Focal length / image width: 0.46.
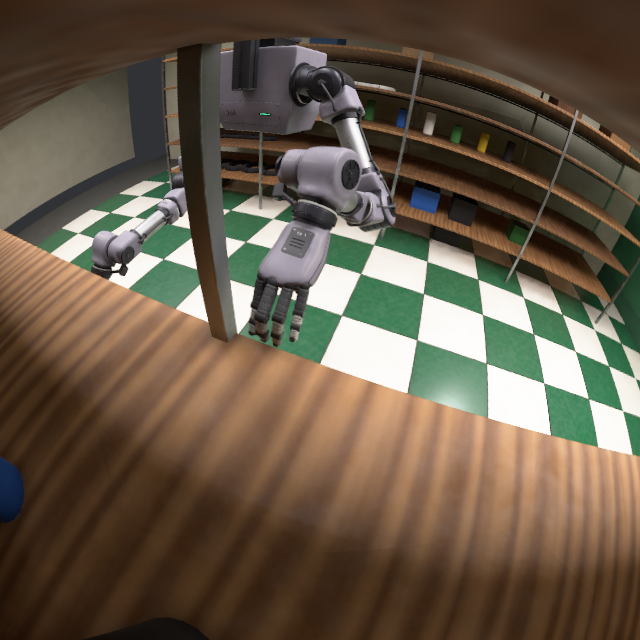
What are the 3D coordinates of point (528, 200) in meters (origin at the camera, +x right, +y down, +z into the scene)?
(2.722, -1.560, 2.967)

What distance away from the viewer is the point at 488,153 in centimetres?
268.0

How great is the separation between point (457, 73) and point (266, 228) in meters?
2.62

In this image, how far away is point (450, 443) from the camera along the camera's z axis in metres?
0.33

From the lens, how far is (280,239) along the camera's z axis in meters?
0.39

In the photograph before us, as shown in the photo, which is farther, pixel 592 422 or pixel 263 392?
pixel 592 422

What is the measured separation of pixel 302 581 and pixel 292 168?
510 millimetres

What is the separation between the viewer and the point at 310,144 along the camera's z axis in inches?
122.84

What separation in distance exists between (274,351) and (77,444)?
30.8 centimetres

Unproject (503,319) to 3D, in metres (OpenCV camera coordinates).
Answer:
(1.730, -0.005, 2.419)

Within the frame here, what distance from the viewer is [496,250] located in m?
3.45

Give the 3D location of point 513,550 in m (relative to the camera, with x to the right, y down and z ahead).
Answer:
(0.231, 0.275, 0.222)

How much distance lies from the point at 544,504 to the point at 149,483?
49.5 centimetres

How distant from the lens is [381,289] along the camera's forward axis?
2.51m

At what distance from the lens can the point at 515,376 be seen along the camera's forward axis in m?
1.94

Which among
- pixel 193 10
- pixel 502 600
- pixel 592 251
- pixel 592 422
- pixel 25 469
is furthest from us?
pixel 592 251

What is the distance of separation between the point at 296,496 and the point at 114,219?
13.914 ft

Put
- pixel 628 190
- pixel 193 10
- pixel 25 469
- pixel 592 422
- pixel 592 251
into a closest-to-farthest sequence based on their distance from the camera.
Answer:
pixel 193 10
pixel 25 469
pixel 592 422
pixel 592 251
pixel 628 190

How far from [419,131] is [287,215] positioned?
1877 mm

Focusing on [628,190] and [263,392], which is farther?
[628,190]

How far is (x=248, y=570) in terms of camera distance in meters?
0.21

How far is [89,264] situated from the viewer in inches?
95.30
